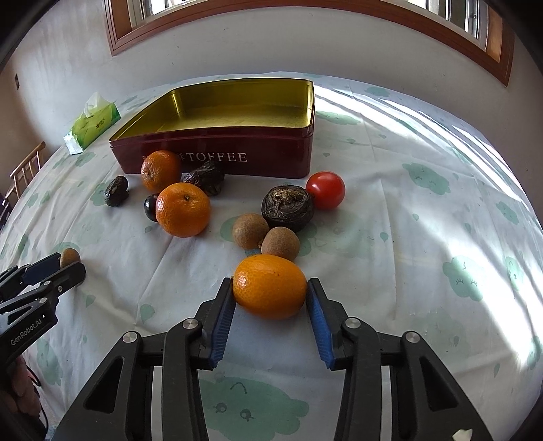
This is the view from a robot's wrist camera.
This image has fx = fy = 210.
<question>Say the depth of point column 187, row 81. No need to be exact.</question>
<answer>Roughly 18 in from the viewpoint.</answer>
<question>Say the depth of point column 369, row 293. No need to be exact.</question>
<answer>Roughly 5 in from the viewpoint.</answer>
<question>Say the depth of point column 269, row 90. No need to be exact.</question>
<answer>Roughly 10 in from the viewpoint.</answer>
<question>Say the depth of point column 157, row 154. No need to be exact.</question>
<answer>Roughly 6 in from the viewpoint.</answer>
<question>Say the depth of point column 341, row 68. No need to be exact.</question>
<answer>Roughly 18 in from the viewpoint.</answer>
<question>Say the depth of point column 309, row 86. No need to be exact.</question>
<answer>Roughly 10 in from the viewpoint.</answer>
